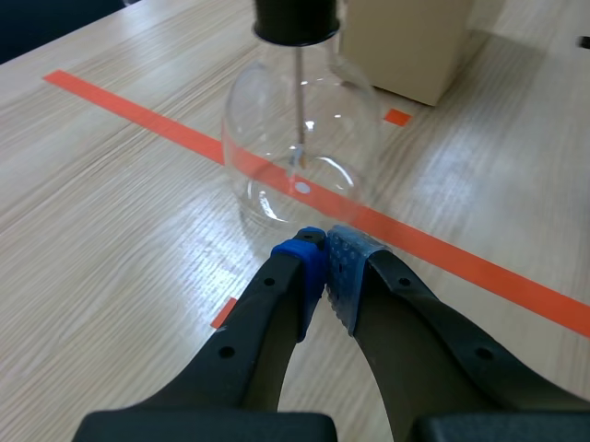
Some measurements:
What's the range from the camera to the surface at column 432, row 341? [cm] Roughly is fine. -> About 8 cm from the camera.
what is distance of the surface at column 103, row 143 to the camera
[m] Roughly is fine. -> About 0.29 m from the camera.
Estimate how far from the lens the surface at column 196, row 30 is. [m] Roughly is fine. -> Its depth is about 0.41 m.
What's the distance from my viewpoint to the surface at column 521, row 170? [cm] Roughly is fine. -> The camera is 27 cm from the surface at column 521, row 170.
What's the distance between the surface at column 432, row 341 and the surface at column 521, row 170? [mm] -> About 241 mm.
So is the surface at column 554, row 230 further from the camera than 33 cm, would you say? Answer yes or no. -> no
